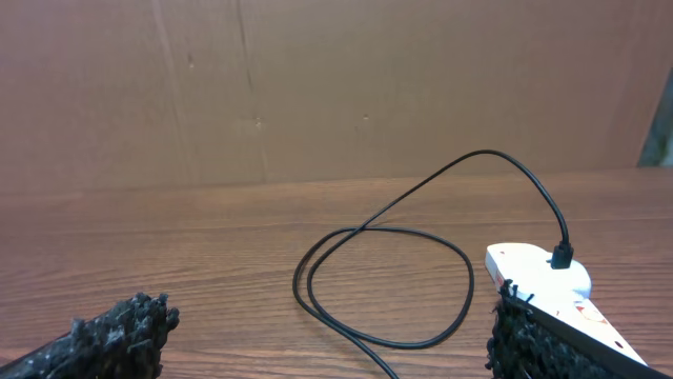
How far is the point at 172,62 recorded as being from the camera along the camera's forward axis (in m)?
0.58

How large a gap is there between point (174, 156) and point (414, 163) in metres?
0.45

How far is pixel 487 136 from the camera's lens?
1.954 feet

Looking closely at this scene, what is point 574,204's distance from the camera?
1.649 ft

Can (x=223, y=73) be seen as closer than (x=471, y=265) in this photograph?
No

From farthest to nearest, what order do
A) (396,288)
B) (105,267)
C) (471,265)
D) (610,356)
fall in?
(105,267), (471,265), (396,288), (610,356)

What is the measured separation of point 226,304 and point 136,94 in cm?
44.4

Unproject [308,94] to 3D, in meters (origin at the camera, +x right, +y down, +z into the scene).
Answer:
(-0.043, -0.161, 0.586)

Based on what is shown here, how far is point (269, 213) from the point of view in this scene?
54.7cm

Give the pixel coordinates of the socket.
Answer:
[547, 290]

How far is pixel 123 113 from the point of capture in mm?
620

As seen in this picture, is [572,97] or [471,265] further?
[572,97]

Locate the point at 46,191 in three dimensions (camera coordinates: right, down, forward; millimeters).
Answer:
(-594, 7, 700)

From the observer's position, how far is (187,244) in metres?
0.48

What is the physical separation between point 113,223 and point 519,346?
24.46 inches

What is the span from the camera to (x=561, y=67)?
0.54 meters

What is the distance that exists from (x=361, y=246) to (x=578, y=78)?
17.82 inches

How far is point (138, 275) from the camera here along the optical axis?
0.42m
